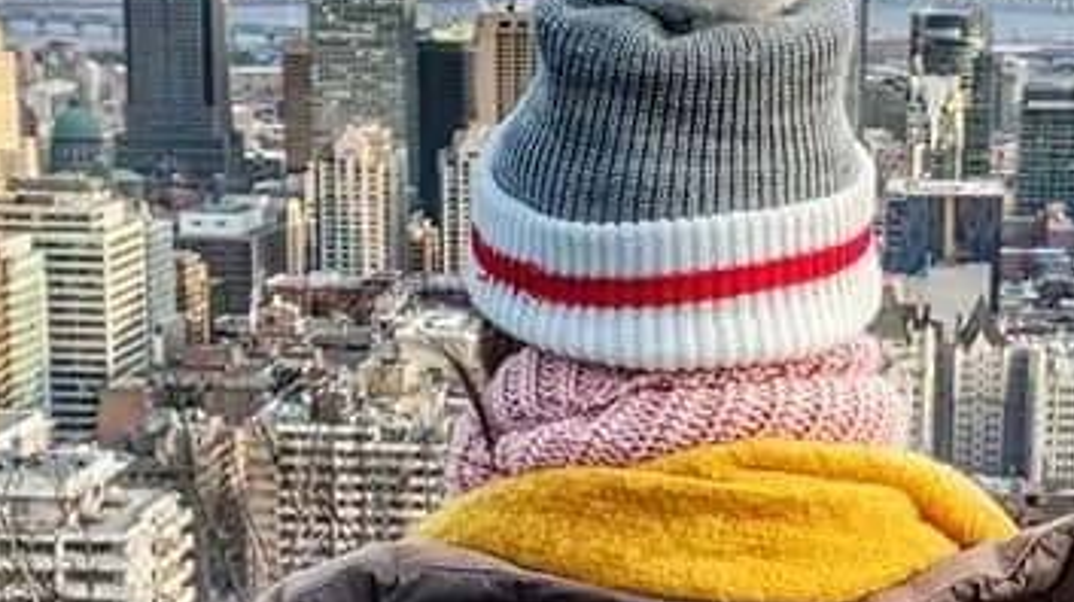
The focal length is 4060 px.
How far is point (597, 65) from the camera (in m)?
2.324
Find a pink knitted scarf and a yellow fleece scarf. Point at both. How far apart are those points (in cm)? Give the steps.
Pink knitted scarf: pixel (664, 408), depth ≈ 231.2 cm
Yellow fleece scarf: pixel (835, 563), depth ≈ 223.5 cm
Difference in the image plane ≈ 12.7 cm
Depth difference = 231.2 − 223.5 = 7.7 cm
Total distance = √(difference in the image plane² + depth difference²) = √(12.7² + 7.7²) = 14.9 cm
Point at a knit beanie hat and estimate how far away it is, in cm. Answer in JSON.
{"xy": [683, 144], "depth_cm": 231.1}
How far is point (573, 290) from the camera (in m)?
2.333
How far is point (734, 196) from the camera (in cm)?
230.5
